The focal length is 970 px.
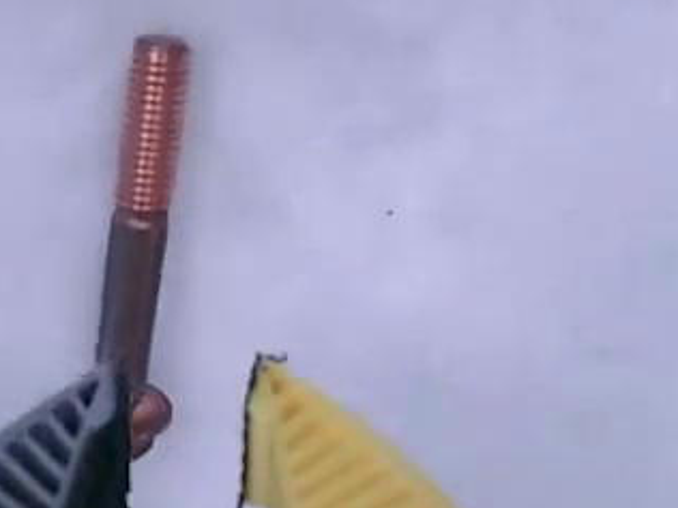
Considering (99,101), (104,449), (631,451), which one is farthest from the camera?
(631,451)

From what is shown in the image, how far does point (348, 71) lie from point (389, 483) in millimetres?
81

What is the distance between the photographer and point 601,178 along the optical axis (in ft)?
0.62

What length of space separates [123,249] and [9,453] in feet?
0.19

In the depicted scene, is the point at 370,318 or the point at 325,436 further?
the point at 370,318

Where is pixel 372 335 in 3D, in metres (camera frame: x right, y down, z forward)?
(0.006, 0.016, 0.191)

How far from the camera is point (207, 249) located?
6.78 inches

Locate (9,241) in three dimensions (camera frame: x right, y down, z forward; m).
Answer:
(-0.056, -0.002, 0.161)

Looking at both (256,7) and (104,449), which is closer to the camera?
(104,449)

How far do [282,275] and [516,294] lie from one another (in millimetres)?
47

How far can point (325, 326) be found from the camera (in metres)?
0.19

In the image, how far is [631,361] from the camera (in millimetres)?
210

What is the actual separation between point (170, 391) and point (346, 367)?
3.5cm

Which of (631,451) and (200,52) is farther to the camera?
(631,451)

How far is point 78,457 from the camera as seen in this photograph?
10.4cm

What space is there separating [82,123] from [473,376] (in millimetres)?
95

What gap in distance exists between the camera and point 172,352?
0.18 metres

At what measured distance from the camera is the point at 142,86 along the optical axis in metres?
0.15

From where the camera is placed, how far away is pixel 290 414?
0.12 m

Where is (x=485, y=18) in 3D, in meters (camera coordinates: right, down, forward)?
(0.024, -0.040, 0.168)

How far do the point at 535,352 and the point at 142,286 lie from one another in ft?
0.28

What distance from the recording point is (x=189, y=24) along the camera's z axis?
0.504ft

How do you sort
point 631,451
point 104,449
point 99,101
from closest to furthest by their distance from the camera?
point 104,449 < point 99,101 < point 631,451
